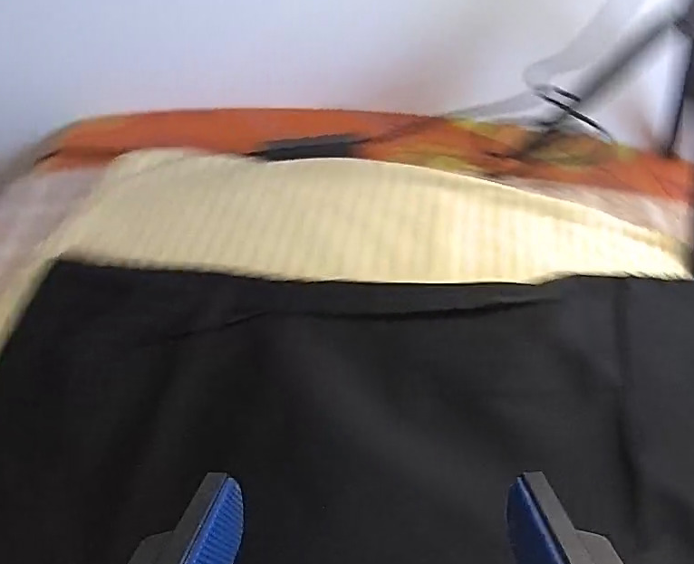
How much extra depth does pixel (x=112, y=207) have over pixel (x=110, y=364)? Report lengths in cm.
About 8.3 centimetres
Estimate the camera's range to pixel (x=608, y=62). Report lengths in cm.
About 31.9 centimetres
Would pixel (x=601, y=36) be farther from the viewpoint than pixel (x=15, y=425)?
Yep
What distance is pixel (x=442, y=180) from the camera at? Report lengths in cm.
About 32.8 centimetres
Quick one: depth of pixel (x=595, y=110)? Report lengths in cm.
About 41.1 centimetres
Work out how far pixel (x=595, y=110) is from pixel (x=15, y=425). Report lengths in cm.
About 45.1 centimetres
